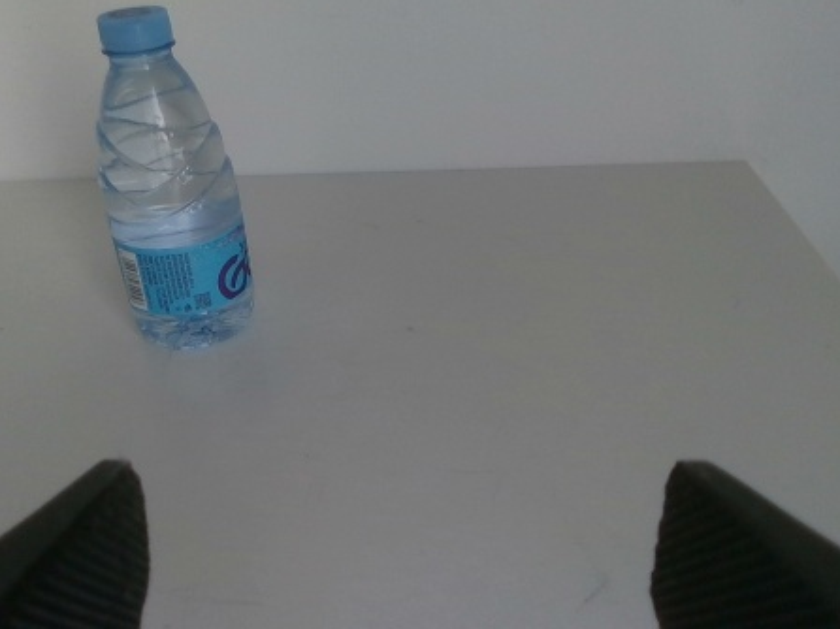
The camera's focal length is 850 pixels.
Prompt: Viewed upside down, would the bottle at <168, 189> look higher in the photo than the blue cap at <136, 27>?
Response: yes

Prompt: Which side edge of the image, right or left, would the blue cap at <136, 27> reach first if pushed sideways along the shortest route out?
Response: left

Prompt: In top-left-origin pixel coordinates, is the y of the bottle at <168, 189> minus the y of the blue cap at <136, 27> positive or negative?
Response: positive

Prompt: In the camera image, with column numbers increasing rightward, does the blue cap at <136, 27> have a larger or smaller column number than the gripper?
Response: smaller

